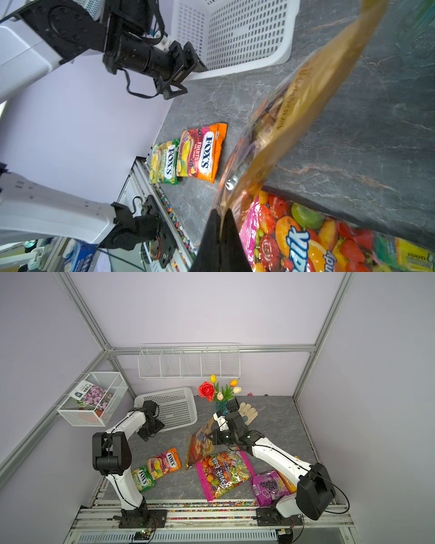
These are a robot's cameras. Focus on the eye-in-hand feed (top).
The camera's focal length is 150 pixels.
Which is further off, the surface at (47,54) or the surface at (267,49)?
the surface at (267,49)
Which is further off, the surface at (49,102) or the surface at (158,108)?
the surface at (158,108)
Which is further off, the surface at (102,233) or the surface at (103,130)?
the surface at (103,130)
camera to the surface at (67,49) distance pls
about 0.194 meters
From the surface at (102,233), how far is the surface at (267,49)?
about 0.506 meters
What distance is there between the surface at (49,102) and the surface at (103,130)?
about 0.155 meters
